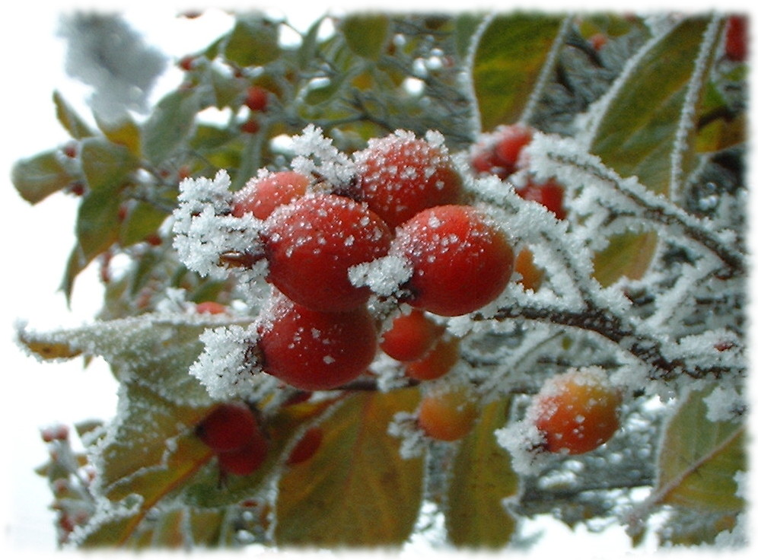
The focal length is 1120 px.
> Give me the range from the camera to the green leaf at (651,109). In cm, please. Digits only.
13.2
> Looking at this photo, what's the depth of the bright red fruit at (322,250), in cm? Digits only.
7.4
